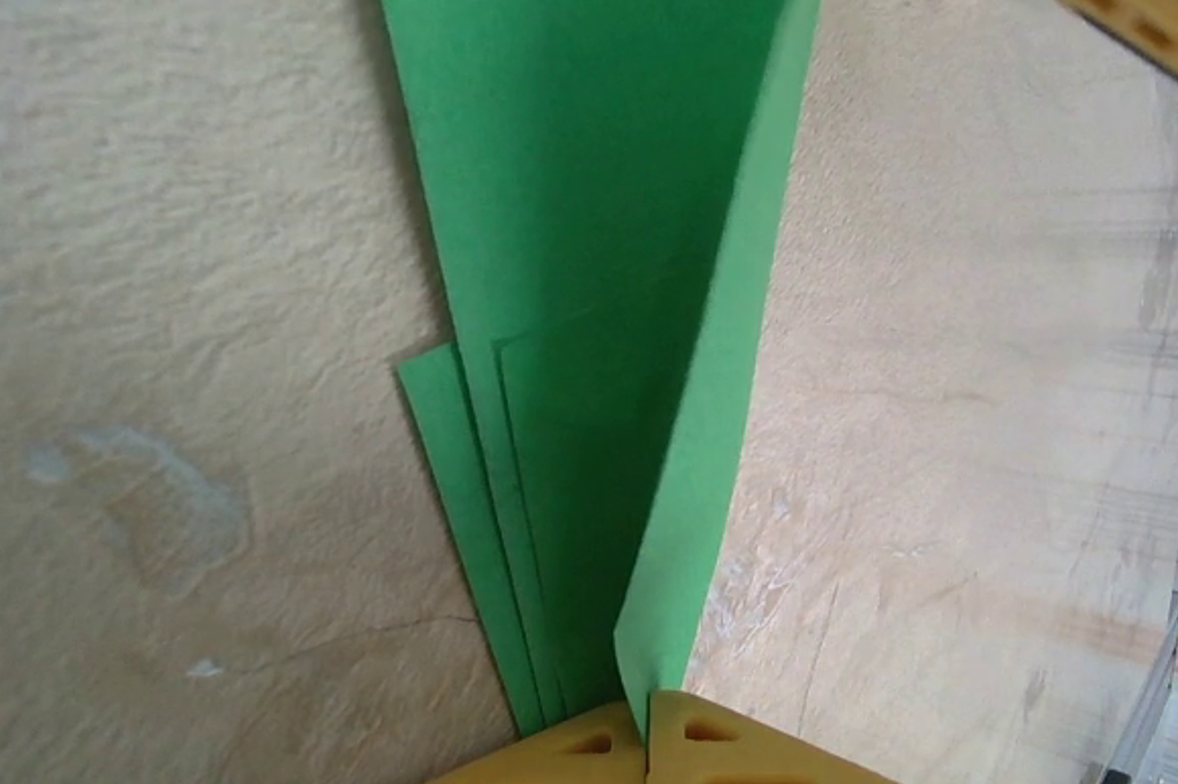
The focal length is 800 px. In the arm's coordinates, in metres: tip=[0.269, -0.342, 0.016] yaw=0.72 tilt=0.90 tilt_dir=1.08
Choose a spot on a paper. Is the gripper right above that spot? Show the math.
Paper: at (600, 102)
Going straight down, the gripper lands at: (619, 720)
Gap right in the picture: about -0.009 m
Gap up in the picture: about 0.068 m
Picture right, in the arm's axes = (cos(yaw), sin(yaw)) = (cos(0.72), sin(0.72)) = (0.752, 0.659)
Picture up, in the arm's axes = (-sin(yaw), cos(yaw)) = (-0.659, 0.752)
Move = gap right * picture right + gap up * picture up = -0.009 * (0.752, 0.659) + 0.068 * (-0.659, 0.752) = (-0.052, 0.045) m
Target = tip + move = (0.269, -0.342) + (-0.052, 0.045) = (0.217, -0.297) m
Distance to move = sqrt((-0.052)^2 + 0.045^2) = 0.069 m
Lined up (within 0.02 m)? 0.069 >= 0.02, so no
